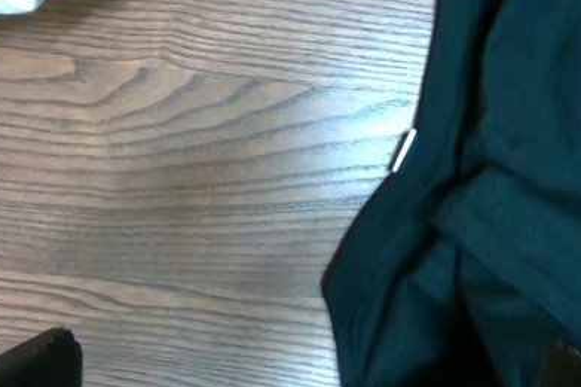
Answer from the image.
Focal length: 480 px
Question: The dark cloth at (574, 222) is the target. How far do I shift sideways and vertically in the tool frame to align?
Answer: 15.1cm right; 6.9cm down

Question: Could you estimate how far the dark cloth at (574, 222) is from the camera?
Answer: 27.8cm

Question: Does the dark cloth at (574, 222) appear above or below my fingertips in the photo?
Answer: above

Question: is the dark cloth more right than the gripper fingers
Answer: yes

